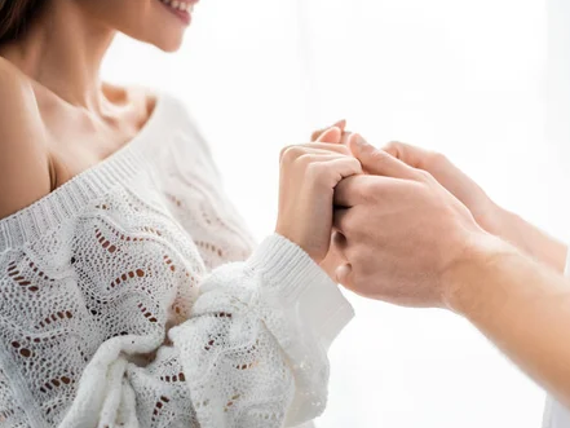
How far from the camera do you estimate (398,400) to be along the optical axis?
1.77 m

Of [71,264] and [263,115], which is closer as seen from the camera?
[71,264]

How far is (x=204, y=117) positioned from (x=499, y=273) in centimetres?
124

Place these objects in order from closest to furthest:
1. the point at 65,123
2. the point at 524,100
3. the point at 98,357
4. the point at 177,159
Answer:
the point at 98,357, the point at 65,123, the point at 177,159, the point at 524,100

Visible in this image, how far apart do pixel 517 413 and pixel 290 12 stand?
116 centimetres

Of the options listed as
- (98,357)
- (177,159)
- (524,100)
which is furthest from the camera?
(524,100)

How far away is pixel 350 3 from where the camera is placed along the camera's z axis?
172 centimetres

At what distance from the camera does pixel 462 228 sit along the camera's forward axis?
901 mm

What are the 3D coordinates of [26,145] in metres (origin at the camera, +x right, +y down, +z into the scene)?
(-0.33, -0.09, 0.87)

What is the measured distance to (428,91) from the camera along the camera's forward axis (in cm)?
170

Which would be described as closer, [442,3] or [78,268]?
[78,268]

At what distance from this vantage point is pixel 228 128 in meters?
1.89

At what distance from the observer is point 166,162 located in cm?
122

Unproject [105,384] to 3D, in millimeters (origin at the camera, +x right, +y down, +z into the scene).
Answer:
(-220, 209, 841)

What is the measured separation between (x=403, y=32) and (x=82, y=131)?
0.93 metres

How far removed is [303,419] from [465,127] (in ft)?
3.21

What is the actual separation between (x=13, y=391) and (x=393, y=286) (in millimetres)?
511

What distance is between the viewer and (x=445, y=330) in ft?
5.79

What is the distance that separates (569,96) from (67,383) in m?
1.18

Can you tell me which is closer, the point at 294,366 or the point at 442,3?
the point at 294,366

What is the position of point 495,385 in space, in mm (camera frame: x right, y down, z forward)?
(518, 423, 1702)

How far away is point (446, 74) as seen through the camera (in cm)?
168

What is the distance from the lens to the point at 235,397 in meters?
0.87
